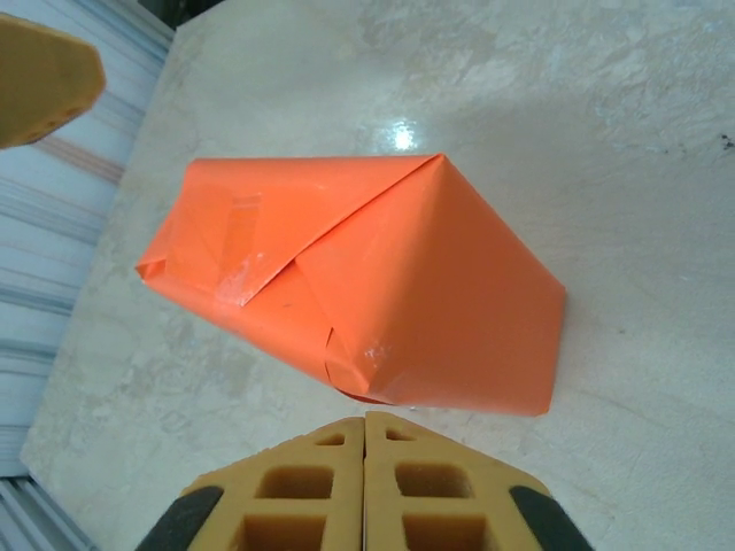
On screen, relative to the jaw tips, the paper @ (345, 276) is higher.
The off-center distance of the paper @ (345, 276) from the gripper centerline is 7 mm left.
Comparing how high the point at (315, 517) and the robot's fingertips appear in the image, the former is lower.
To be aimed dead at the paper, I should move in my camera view up.
